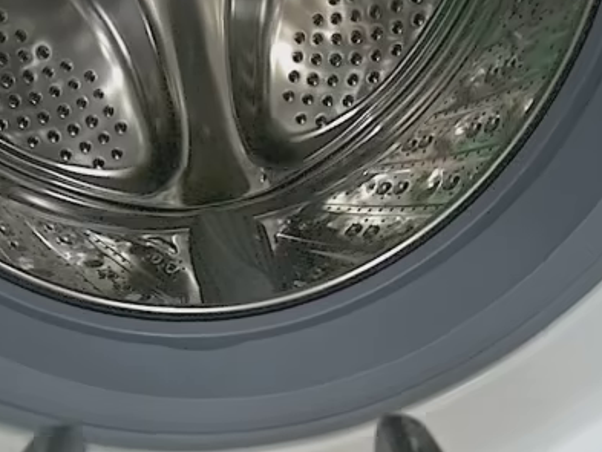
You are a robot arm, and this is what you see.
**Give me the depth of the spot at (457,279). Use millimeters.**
Maybe 294 millimeters.

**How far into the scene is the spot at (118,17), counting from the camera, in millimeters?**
It's 492 millimeters away.

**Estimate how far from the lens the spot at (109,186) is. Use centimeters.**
Roughly 54.7 centimeters.

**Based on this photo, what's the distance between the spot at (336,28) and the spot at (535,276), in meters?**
Roughly 0.296 meters in a straight line.

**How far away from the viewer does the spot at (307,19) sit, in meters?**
0.514 meters from the camera.

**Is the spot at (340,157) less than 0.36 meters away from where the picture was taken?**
No

